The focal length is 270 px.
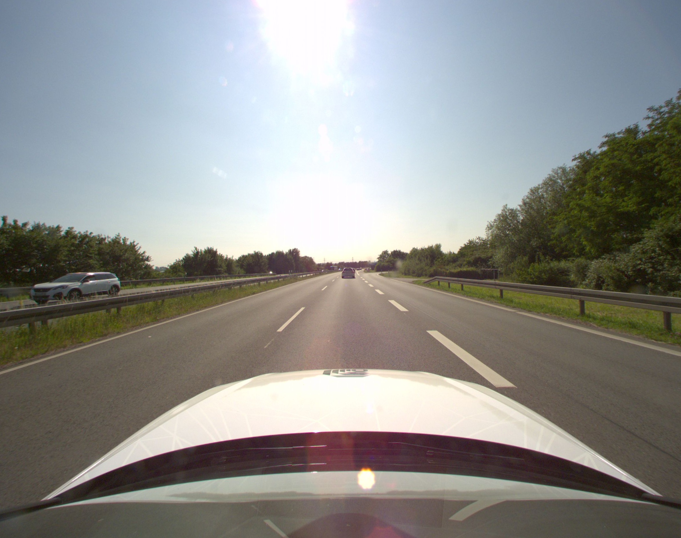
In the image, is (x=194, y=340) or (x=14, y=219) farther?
(x=14, y=219)

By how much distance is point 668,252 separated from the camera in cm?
1275

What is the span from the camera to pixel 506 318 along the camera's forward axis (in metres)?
7.81

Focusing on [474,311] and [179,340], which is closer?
[179,340]

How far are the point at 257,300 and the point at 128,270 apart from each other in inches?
1075

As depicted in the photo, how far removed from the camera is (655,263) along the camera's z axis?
42.8 feet

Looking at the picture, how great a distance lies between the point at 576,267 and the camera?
60.3 ft

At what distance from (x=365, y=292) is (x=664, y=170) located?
55.7 ft

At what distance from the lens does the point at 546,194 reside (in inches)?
1252

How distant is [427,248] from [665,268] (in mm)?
46491

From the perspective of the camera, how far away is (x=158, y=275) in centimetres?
3556

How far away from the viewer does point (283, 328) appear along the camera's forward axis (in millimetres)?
6938

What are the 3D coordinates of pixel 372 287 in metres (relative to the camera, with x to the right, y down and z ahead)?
(2.42, 1.34, 20.83)

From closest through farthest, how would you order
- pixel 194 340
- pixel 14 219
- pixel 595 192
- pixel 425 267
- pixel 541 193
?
pixel 194 340 → pixel 595 192 → pixel 14 219 → pixel 541 193 → pixel 425 267

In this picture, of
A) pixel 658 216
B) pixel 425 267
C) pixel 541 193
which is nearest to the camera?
pixel 658 216

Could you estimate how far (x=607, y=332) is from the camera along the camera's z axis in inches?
239

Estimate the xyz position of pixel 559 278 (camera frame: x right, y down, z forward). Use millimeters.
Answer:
(16570, 673, 20757)

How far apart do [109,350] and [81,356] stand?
1.32 ft

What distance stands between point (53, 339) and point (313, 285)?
17805 millimetres

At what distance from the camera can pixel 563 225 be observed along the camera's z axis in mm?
20896

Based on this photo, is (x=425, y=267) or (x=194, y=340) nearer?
(x=194, y=340)

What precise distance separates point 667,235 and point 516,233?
23.8m

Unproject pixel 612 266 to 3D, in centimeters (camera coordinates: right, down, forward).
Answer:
(1481, -13, 1488)
